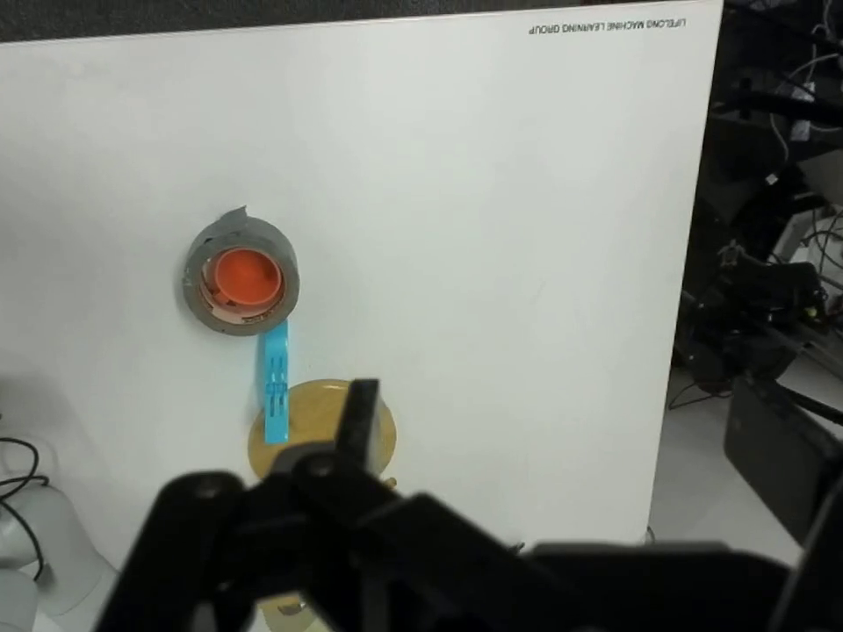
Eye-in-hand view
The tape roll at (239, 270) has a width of 10.7 centimetres.
